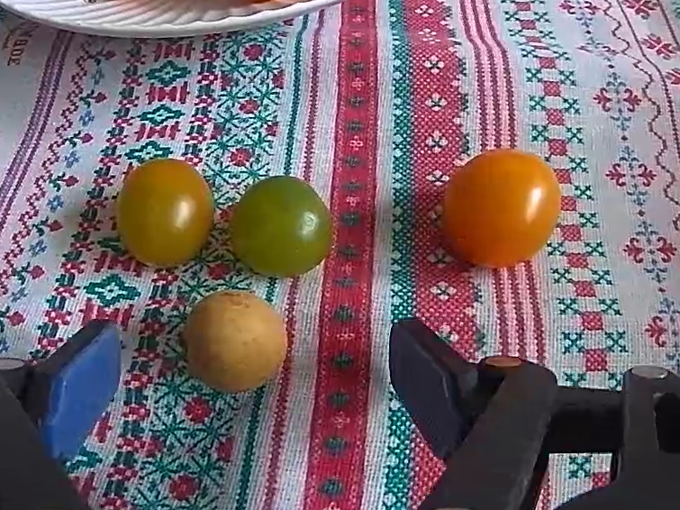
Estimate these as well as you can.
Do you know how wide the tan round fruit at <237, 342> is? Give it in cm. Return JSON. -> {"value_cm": 2.4}
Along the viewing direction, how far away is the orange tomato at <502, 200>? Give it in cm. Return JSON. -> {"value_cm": 16.9}
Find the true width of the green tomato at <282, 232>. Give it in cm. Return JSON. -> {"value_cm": 2.8}
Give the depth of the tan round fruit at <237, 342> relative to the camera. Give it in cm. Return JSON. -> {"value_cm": 15.6}
